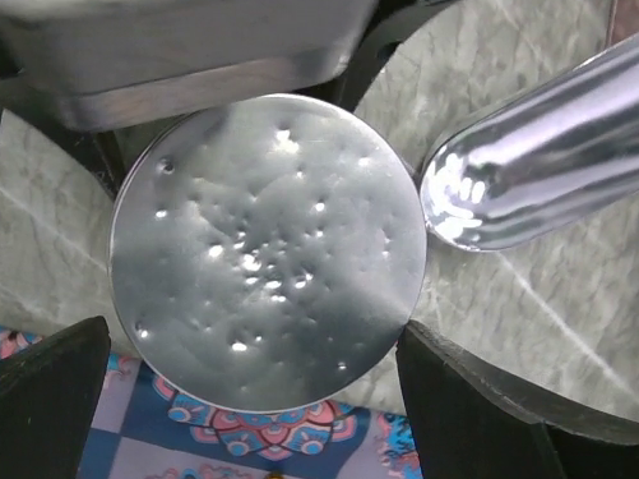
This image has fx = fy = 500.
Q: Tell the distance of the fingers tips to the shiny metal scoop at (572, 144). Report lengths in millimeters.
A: 143 mm
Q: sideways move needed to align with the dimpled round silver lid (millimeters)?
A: 6 mm to the right
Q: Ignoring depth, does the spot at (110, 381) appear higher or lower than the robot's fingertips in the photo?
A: lower
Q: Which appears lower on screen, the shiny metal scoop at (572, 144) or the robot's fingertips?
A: the robot's fingertips
